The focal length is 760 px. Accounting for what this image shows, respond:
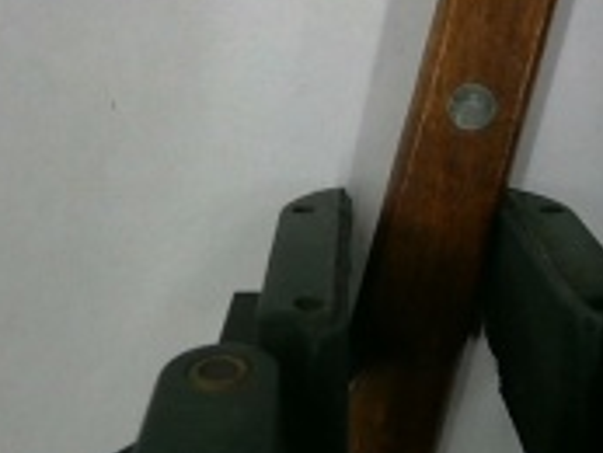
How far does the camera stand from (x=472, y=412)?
0.371ft

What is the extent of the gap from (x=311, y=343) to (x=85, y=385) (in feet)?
0.211

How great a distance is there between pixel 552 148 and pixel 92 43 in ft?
0.224

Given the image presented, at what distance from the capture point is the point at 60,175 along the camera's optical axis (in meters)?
0.116

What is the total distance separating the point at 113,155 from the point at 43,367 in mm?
36

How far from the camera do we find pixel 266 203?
112 mm

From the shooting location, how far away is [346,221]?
0.300 feet

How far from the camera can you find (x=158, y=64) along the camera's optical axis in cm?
11.1

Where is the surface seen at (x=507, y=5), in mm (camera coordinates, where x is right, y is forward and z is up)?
(24, 84, 25)

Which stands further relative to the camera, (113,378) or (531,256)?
(113,378)

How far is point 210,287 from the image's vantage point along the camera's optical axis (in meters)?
0.116

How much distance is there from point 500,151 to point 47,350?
7.7 cm

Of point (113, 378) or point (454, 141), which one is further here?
point (113, 378)

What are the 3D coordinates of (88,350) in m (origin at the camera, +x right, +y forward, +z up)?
(-0.033, 0.120, -0.019)

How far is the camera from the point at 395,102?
107 millimetres

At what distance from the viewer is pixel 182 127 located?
0.112 metres

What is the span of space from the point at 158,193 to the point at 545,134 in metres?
0.057

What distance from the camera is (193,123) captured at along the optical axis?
112mm

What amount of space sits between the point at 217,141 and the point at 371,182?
2.3 cm

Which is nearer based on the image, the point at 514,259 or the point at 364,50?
the point at 514,259

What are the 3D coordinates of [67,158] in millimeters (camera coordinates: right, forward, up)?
(-35, 116, 10)
